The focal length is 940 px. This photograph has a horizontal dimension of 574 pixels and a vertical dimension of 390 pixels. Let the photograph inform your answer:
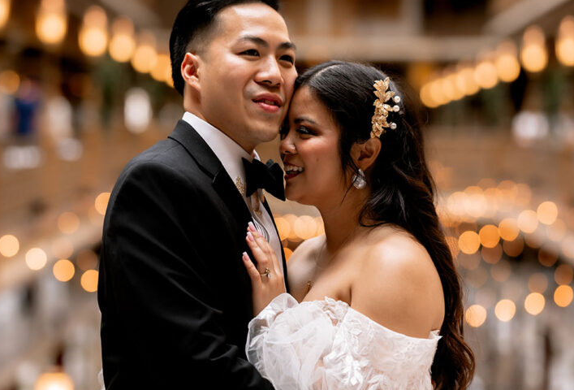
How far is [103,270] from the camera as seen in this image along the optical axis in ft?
8.66

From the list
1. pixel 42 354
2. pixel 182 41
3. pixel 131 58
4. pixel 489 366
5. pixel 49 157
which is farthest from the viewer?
pixel 489 366

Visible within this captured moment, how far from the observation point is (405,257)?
9.13 feet

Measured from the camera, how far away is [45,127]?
1395cm

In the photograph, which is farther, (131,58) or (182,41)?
(131,58)

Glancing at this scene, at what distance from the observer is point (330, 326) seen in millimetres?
2693

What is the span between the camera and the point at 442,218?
3.40m

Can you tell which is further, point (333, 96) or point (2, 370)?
point (2, 370)

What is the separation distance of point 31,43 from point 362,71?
1897 centimetres

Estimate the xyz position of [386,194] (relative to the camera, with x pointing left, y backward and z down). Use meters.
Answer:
(-0.31, -3.01, 0.00)

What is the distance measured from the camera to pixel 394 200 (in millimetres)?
2998

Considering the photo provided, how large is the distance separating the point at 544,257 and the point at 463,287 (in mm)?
22514

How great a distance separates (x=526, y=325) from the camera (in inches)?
1078

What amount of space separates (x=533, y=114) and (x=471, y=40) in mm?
10637

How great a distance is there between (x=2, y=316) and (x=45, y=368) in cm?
158

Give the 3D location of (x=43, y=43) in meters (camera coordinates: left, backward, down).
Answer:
(5.62, -21.54, -3.50)

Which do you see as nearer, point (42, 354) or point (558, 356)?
point (42, 354)

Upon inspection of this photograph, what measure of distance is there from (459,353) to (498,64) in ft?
71.8

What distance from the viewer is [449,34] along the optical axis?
34.6 meters

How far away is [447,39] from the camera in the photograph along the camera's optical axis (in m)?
34.1

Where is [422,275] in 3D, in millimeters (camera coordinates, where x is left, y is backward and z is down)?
(-397, -2778, 234)

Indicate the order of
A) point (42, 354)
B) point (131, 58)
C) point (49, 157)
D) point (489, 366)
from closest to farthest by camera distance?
point (49, 157)
point (42, 354)
point (131, 58)
point (489, 366)

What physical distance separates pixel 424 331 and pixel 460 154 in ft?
75.9
